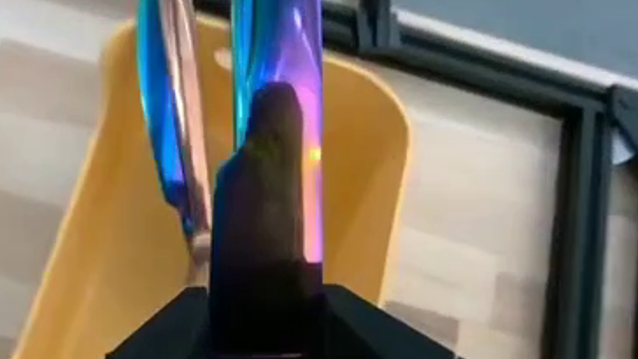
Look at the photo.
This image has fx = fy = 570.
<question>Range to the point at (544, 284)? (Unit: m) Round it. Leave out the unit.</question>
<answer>0.4</answer>
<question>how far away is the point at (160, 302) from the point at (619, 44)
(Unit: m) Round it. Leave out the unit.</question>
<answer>1.7</answer>
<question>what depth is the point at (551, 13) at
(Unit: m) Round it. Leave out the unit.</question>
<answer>1.6</answer>
